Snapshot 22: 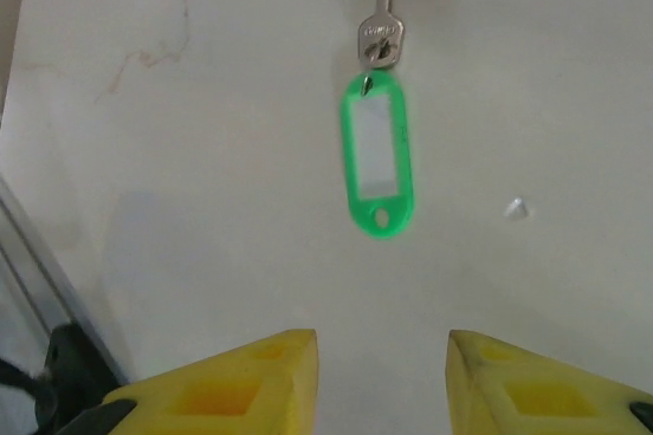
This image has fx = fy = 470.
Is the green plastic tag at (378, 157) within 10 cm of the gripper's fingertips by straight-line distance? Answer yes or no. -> yes
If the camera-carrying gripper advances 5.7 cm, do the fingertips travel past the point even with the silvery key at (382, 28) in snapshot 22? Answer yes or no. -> no
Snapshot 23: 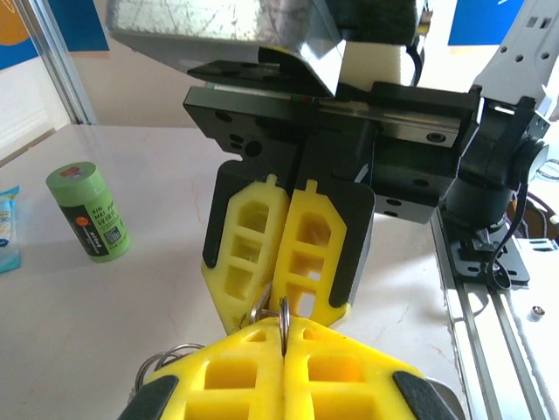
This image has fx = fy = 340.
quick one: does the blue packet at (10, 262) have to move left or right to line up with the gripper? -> right
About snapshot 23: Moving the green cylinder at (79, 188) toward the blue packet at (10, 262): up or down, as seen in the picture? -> down
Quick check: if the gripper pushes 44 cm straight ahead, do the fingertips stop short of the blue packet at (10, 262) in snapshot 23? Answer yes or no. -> no
